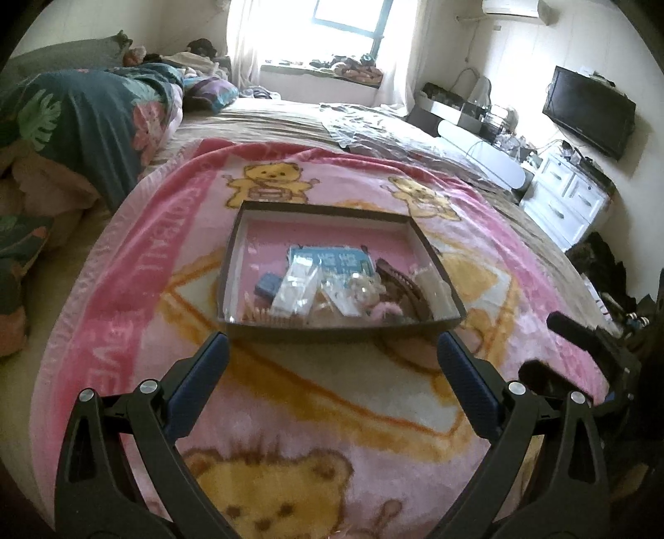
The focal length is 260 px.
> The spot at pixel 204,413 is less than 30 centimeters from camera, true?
Yes
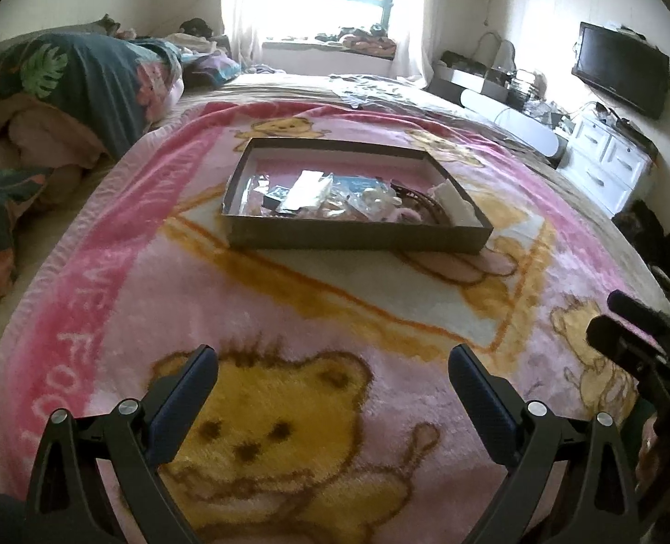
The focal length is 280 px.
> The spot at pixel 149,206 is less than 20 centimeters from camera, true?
No
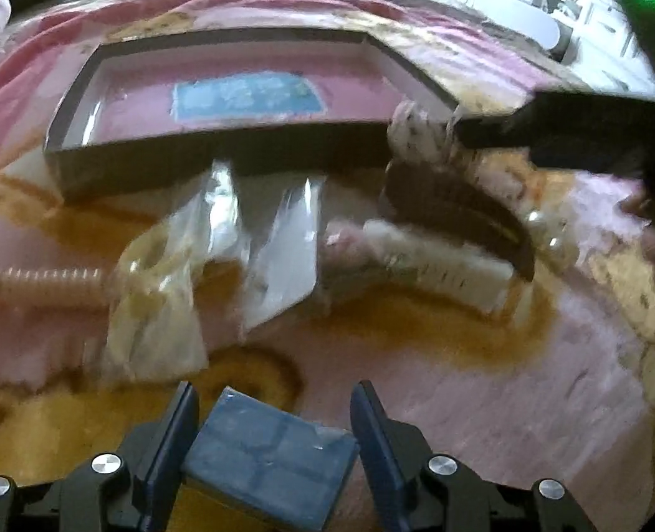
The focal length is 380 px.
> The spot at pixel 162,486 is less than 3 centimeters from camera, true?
No
